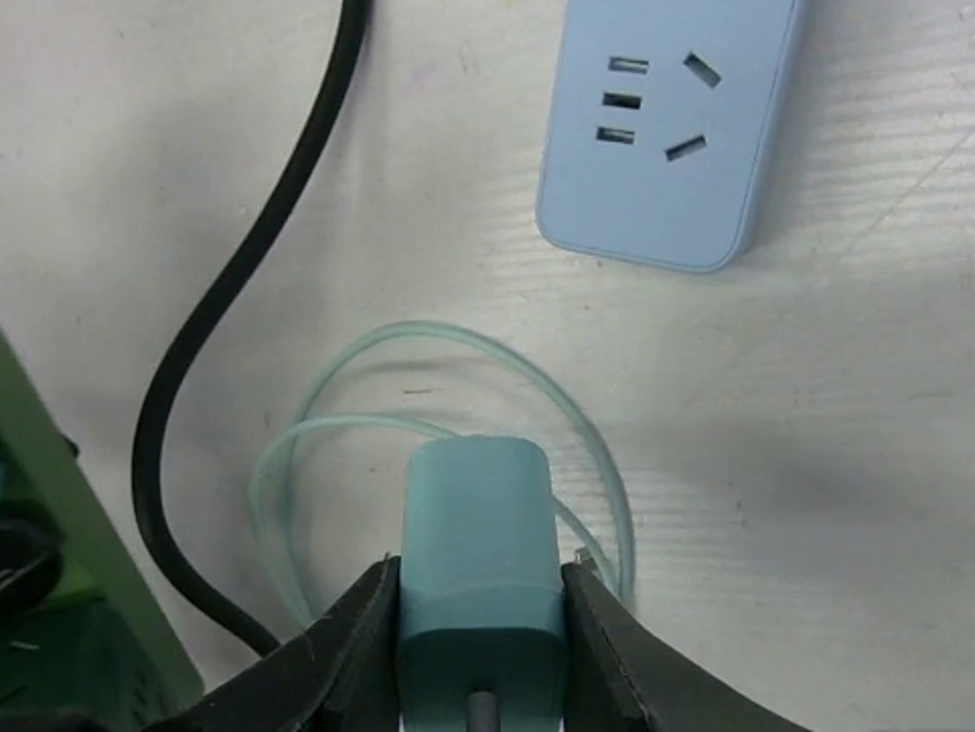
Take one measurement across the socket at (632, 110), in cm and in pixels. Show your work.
Real span ≈ 4.3 cm
Edges: (554, 98), (773, 133)
Span in pixels = sqrt((773 - 554)^2 + (133 - 98)^2) = 222 px
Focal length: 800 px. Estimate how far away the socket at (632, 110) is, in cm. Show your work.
Distance from the camera = focal length * real span / span in pixels = 800 * 4.3 / 222 = 15.5 cm
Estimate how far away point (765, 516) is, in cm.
19.1
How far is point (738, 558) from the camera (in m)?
0.20
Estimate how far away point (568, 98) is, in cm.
15.9
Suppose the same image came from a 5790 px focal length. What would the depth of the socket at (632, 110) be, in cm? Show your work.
Distance from the camera = focal length * real span / span in pixels = 5790 * 4.3 / 222 = 112.1 cm
